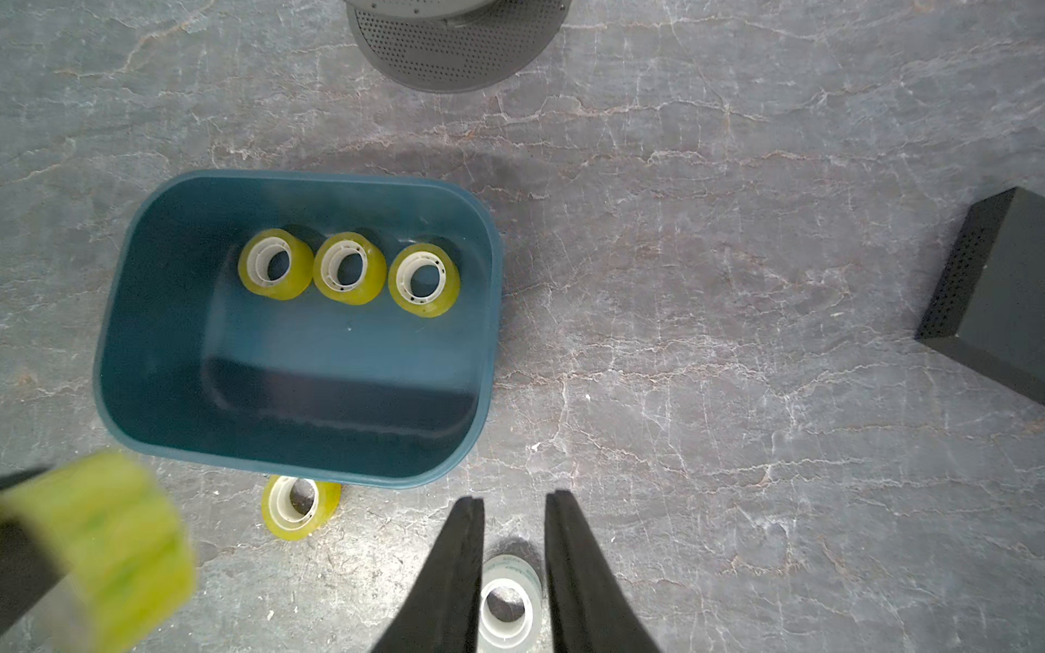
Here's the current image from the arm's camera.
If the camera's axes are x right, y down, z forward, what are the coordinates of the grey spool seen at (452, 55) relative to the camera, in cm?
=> (-5.2, -20.1, 30.2)
